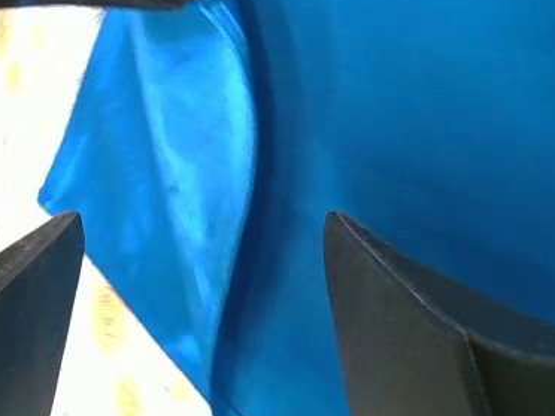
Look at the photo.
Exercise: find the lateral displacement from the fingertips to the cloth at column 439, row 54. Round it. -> Roughly 7 centimeters right for the cloth at column 439, row 54.
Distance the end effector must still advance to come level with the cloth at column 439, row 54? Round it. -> About 5 centimeters, forward only.
